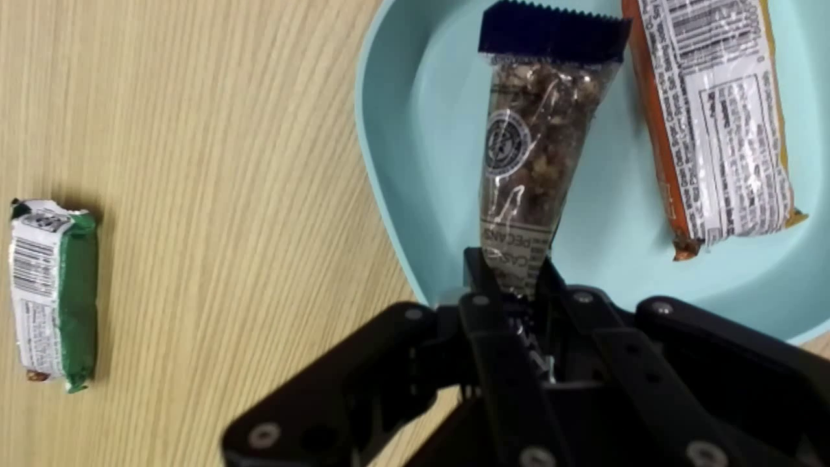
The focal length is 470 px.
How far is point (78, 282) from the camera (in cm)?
28.1
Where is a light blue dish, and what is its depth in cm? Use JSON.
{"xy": [447, 130], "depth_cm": 21.7}
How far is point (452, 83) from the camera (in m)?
0.21
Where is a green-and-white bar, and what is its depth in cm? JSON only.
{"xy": [52, 292], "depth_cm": 27.0}
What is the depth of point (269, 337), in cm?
27.5
